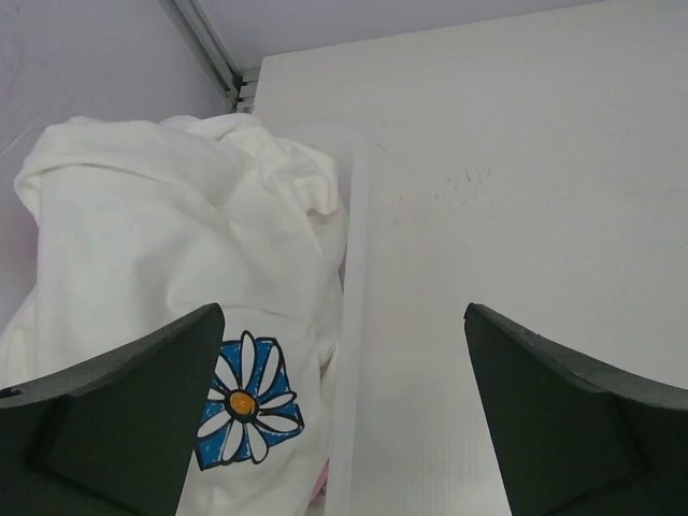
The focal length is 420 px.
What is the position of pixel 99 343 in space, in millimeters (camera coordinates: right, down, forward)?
(-133, 42, 225)

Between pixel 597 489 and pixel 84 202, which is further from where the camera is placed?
pixel 84 202

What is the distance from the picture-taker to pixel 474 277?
1.264 ft

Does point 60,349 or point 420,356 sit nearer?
point 60,349

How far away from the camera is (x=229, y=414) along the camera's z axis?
25.2 cm

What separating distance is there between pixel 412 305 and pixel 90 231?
0.262m

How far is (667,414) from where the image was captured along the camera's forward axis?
0.183 feet

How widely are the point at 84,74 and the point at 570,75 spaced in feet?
1.598

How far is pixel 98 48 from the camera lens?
1.324 ft

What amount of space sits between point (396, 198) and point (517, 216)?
0.120 metres

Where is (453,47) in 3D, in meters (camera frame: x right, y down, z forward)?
(0.129, -0.261, 0.504)

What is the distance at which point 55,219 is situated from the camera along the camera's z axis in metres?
0.245

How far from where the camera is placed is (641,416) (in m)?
0.060

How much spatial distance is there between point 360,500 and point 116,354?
0.297 m

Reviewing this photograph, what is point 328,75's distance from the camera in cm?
54.0

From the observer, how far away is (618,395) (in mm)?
70

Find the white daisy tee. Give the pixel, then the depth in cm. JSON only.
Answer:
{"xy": [161, 235], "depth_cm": 25.1}

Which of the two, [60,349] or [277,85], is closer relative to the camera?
[60,349]
